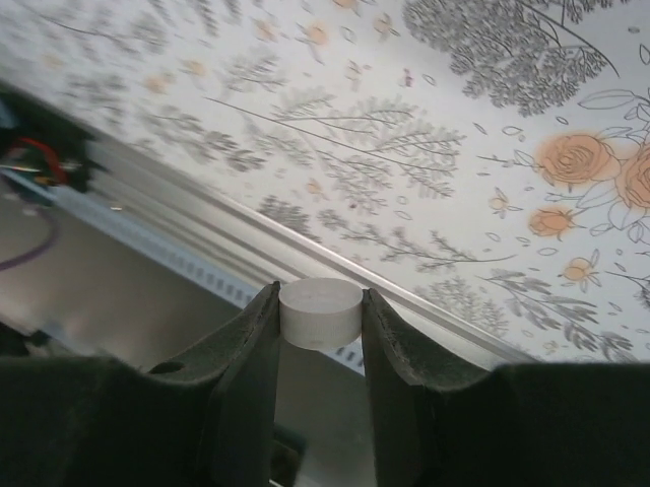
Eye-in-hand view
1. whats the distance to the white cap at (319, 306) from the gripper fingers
The fingertips are 1.1 centimeters from the white cap at (319, 306).
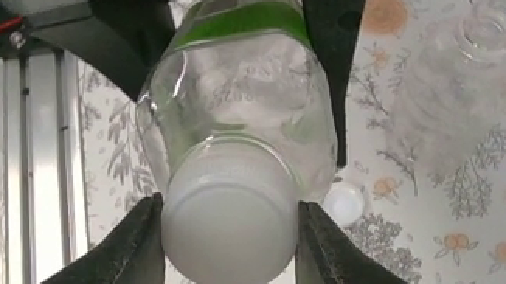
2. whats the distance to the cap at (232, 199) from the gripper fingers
The fingertips are 1.7 centimeters from the cap at (232, 199).
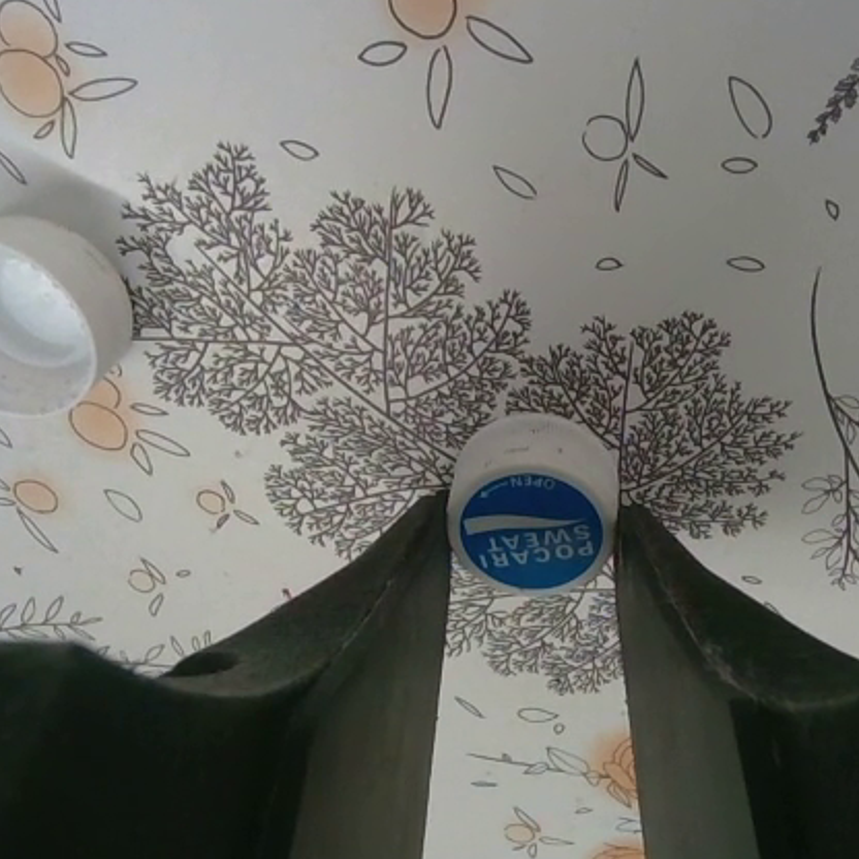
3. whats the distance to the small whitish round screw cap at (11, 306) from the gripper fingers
The fingertips are 9.6 centimeters from the small whitish round screw cap at (11, 306).
